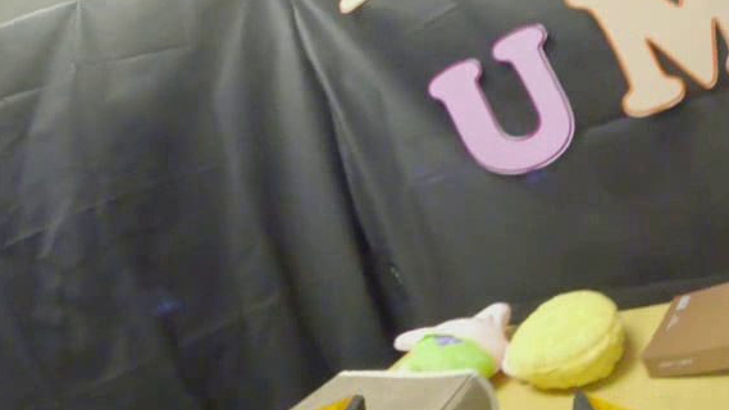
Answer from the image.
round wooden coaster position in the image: Not in frame
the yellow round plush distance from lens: 446 millimetres
